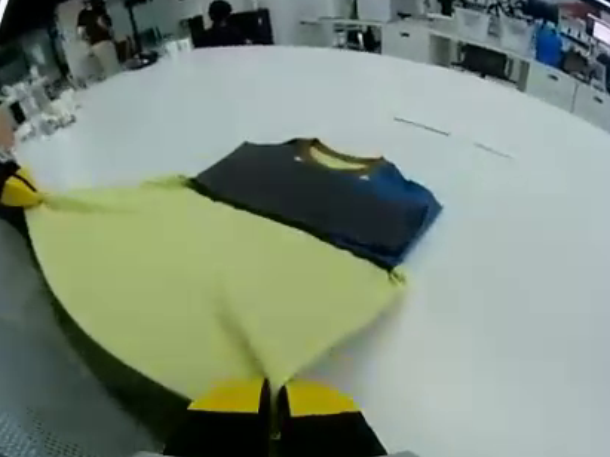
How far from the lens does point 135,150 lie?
0.575 metres

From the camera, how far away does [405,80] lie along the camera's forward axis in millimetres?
808

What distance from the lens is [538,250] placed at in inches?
12.84

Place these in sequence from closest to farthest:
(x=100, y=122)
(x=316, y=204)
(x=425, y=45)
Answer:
(x=316, y=204), (x=100, y=122), (x=425, y=45)

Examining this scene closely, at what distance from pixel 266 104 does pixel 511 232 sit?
56.9 cm

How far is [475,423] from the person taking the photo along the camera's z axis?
0.194 meters

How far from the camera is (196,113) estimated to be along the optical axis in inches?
26.95

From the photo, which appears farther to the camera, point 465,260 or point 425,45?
point 425,45

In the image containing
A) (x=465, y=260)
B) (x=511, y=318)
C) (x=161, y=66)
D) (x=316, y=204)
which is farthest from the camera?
(x=161, y=66)

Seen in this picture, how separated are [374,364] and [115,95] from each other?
1.261 meters

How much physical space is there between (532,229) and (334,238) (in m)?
0.287

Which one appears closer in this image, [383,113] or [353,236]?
[353,236]

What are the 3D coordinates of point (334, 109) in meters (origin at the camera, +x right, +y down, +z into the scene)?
(0.067, -0.256, 0.641)

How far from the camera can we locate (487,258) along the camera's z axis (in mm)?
323

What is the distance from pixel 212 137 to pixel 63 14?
617.6 centimetres

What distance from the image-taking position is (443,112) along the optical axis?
0.634m

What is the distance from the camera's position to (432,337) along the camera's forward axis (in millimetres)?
260

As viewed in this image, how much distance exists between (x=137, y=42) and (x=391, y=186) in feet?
20.698

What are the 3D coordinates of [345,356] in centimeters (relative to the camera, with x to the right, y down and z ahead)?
(3.6, 10.9, 25.2)

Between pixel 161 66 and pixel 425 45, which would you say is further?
pixel 425 45

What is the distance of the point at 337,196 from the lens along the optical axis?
1.291 feet

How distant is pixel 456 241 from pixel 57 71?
6.448 metres

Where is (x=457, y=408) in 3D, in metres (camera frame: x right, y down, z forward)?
(0.130, 0.145, 0.206)
